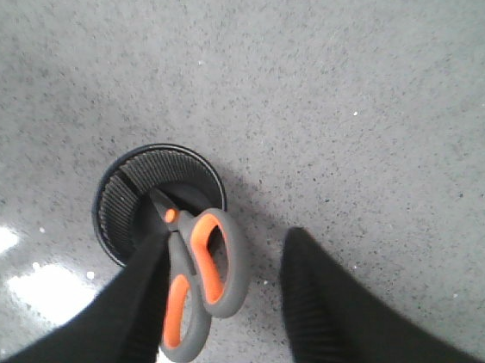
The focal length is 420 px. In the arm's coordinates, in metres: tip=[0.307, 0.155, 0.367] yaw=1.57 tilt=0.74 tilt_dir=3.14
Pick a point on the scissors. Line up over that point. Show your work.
Scissors: pixel (201, 277)
Spot straight below the gripper: (230, 281)
Error right in the image ≈ -0.015 m
Error up in the image ≈ 0.005 m
Image right, in the arm's axes = (cos(yaw), sin(yaw)) = (cos(1.57), sin(1.57)) = (0.001, 1.000)
Image up, in the arm's axes = (-sin(yaw), cos(yaw)) = (-1.000, 0.001)
Move = error right × image right + error up × image up = -0.015 × (0.001, 1.000) + 0.005 × (-1.000, 0.001) = (-0.005, -0.015) m
Goal = tip + move = (0.307, 0.155) + (-0.005, -0.015) = (0.302, 0.140) m
Length of the move = √((-0.005)² + (-0.015)²) = 0.016 m
Lined up to begin with (within 0.02 m)? 0.016 < 0.02, so yes
